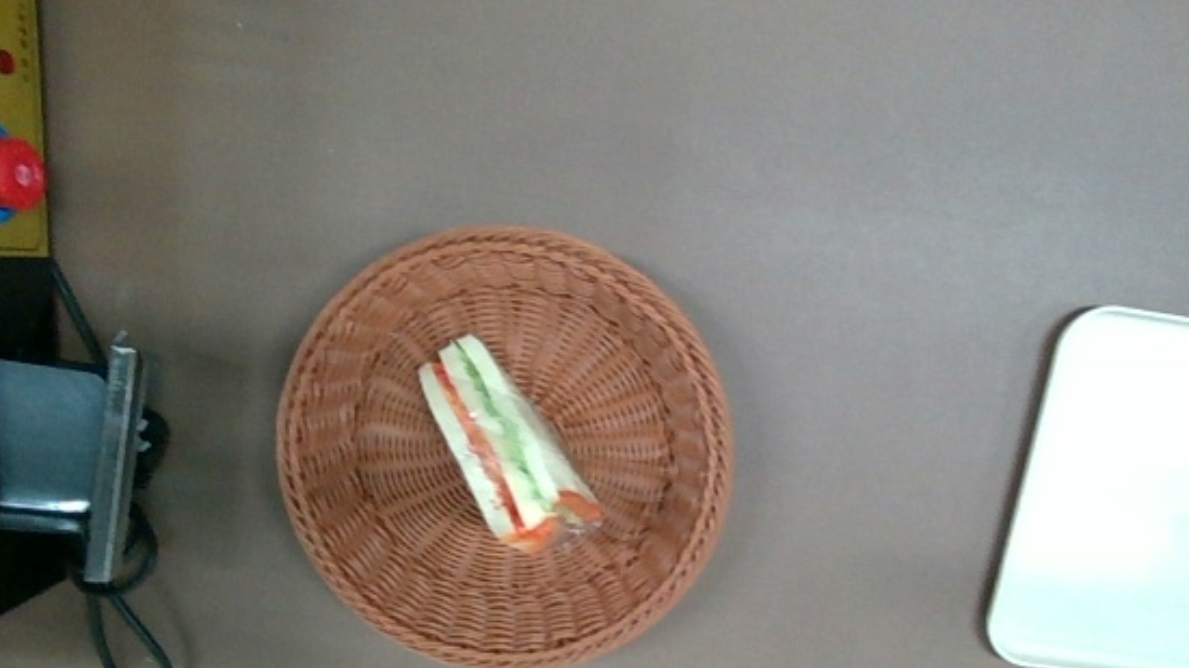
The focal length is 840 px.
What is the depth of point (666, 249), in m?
0.57
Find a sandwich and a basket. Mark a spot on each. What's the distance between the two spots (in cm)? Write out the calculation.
Sandwich: at (535, 500), depth: about 47.8 cm
Basket: at (586, 338), depth: about 56.3 cm
Offset across the image: about 10.6 cm
Depth offset = 56.3 - 47.8 = 8.5 cm
Straight-line distance = sqrt(offset across the image^2 + depth offset^2) = sqrt(10.6^2 + 8.5^2) = 13.6 cm
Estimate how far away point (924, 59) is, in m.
0.54
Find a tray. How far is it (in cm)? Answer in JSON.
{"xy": [1168, 435], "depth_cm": 58.8}
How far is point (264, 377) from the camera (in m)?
0.58
